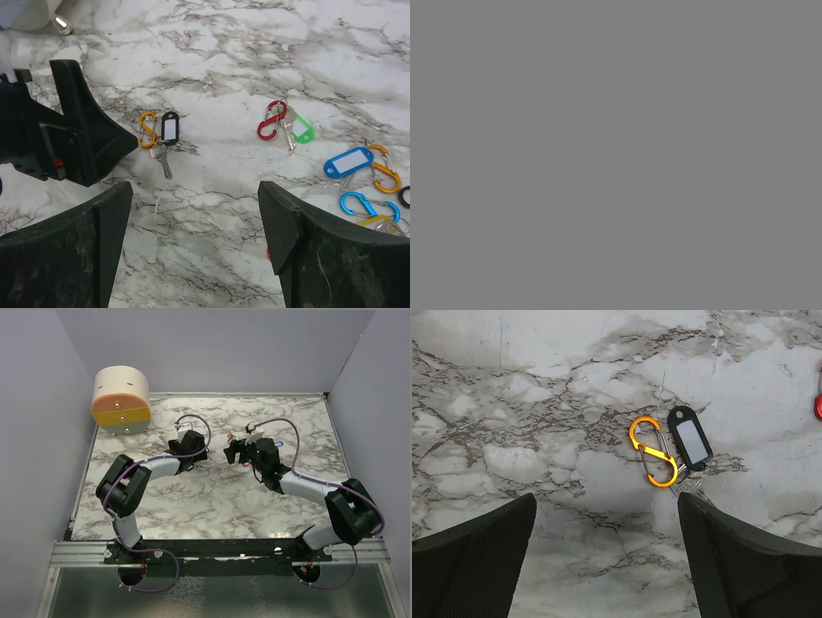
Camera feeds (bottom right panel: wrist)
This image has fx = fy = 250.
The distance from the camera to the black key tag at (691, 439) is 0.179 m.
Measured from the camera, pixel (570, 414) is 0.167 m away.
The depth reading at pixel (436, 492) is 0.156 m.
